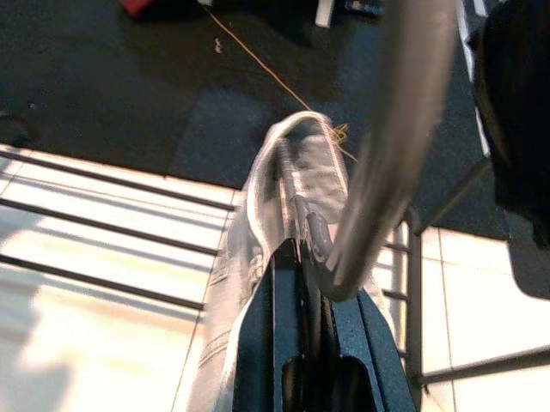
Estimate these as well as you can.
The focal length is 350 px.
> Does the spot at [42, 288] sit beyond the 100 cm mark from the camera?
No.
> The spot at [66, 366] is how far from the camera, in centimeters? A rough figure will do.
Roughly 67 cm.
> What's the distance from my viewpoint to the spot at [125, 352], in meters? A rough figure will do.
Roughly 0.69 m.
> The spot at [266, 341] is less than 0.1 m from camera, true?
Yes.
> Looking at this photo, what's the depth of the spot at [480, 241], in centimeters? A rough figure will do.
Roughly 90 cm.
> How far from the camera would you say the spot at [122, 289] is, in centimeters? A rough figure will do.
Roughly 72 cm.
